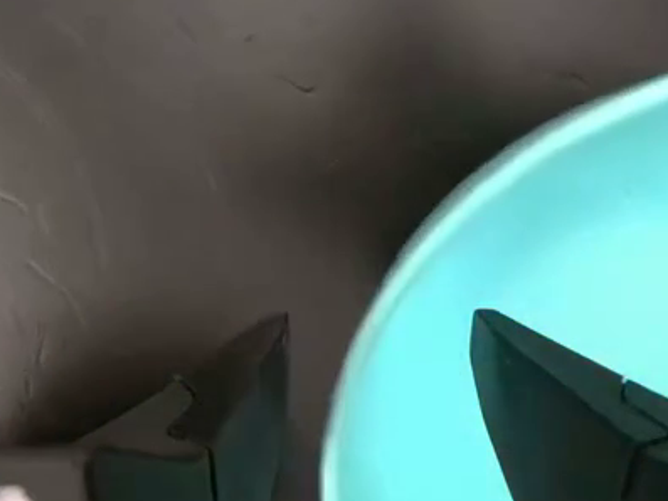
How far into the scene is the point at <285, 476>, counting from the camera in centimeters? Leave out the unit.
19.4
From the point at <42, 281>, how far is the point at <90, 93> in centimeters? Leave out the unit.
6.3
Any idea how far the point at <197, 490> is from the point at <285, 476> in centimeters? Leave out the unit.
15.0
